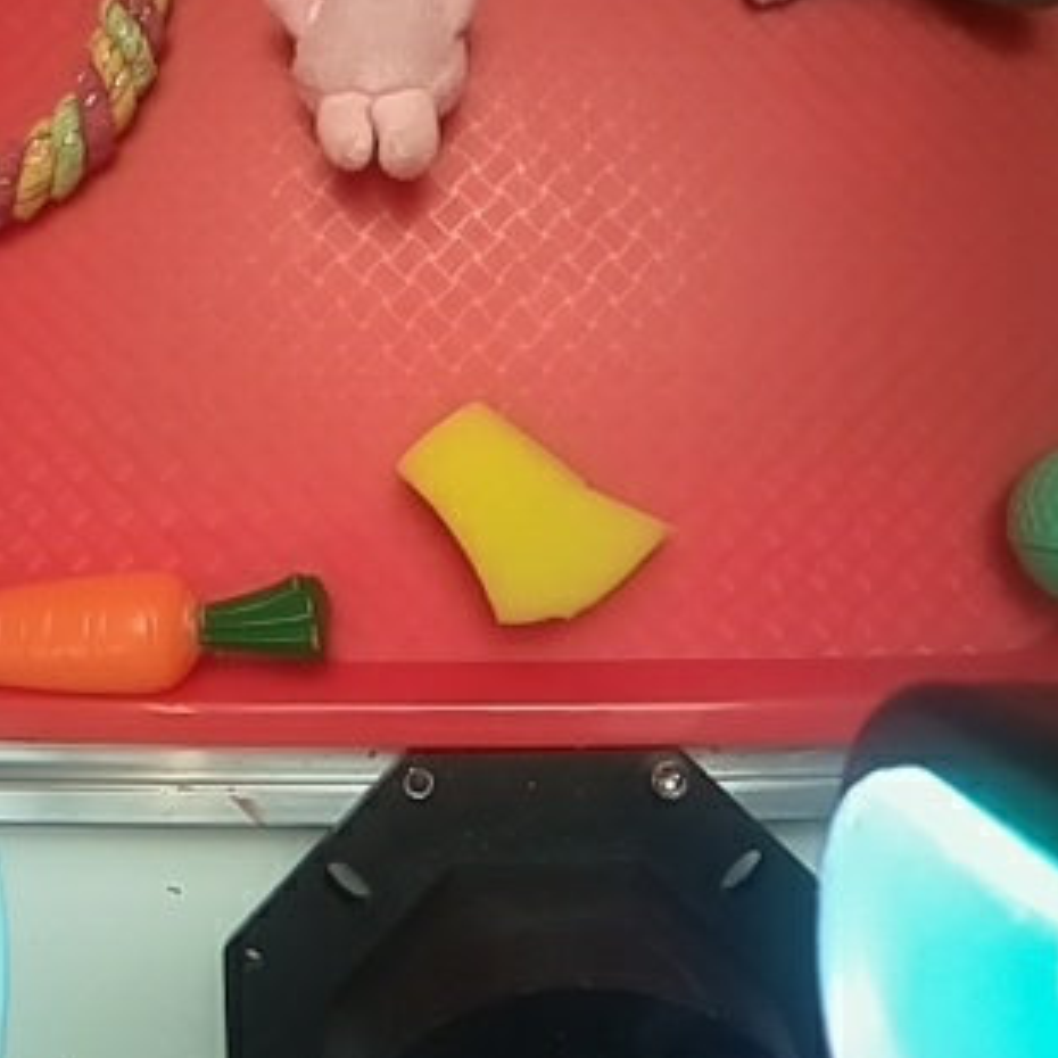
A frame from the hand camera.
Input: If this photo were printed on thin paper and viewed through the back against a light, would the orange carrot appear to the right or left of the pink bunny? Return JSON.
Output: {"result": "right"}
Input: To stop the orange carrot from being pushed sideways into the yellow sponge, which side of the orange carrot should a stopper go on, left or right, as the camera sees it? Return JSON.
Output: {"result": "right"}
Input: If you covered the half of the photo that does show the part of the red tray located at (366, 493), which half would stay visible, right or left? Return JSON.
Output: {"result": "right"}
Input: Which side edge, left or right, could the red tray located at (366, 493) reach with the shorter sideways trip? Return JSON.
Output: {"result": "left"}
